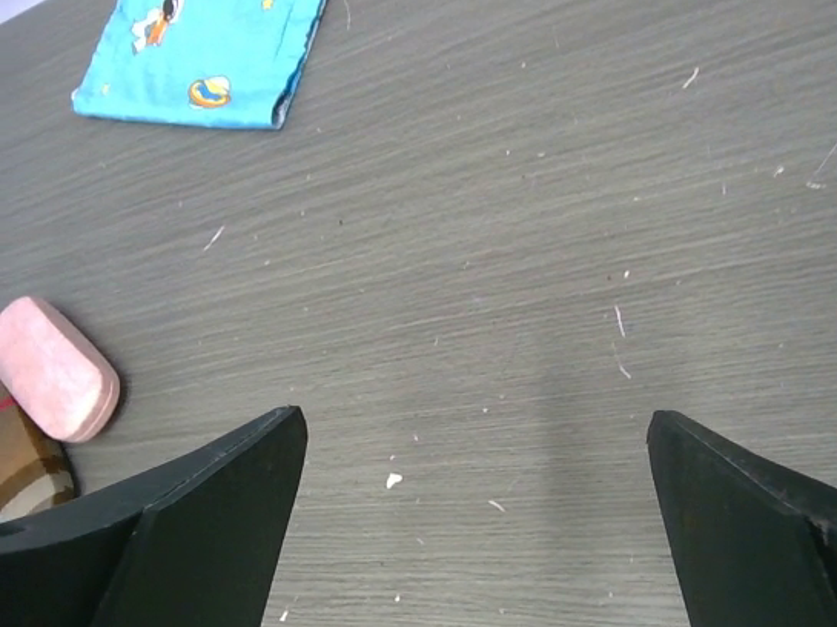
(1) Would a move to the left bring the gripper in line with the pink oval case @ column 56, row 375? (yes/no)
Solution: yes
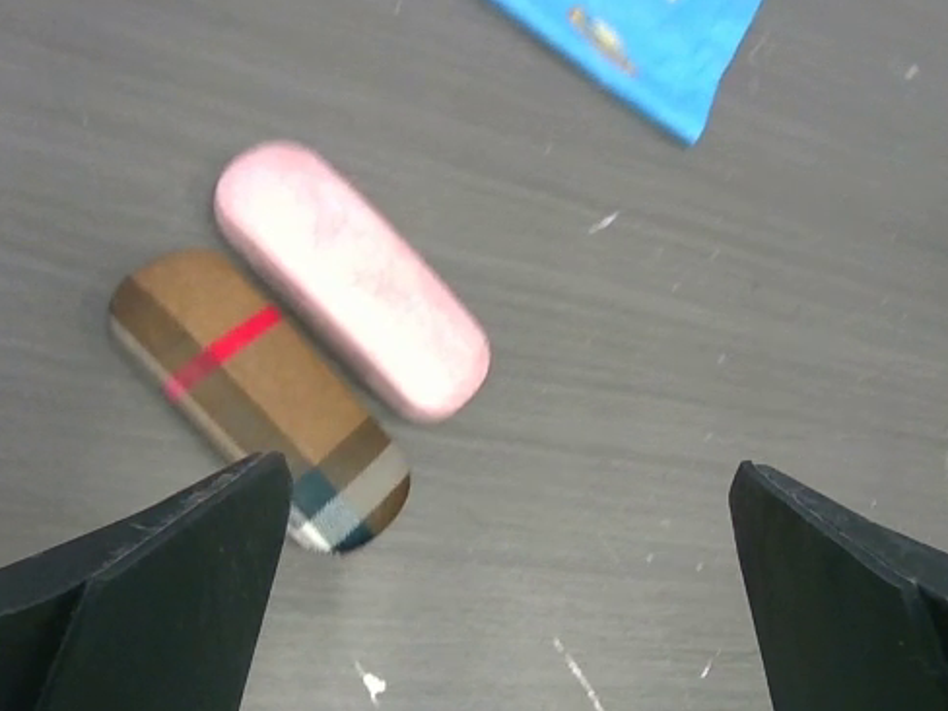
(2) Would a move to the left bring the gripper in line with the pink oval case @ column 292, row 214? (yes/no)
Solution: yes
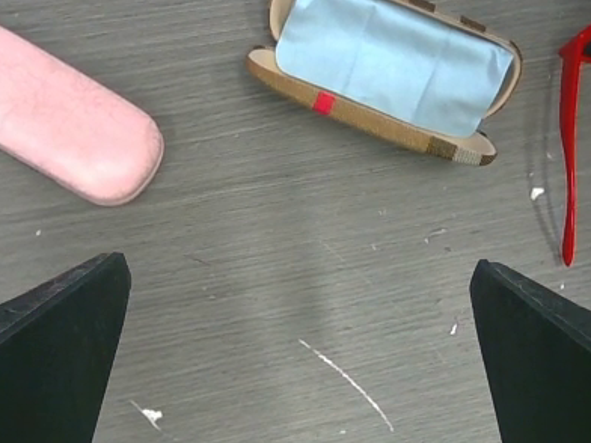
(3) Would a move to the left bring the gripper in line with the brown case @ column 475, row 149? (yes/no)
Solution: no
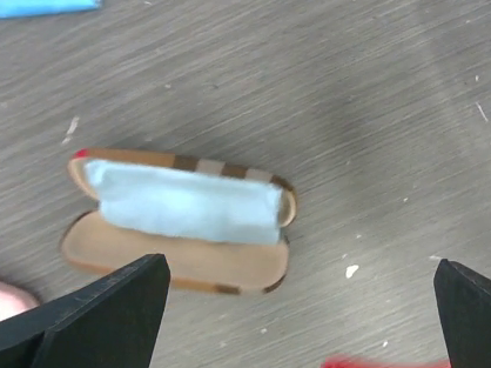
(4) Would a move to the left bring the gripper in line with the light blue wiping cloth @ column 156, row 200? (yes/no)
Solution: yes
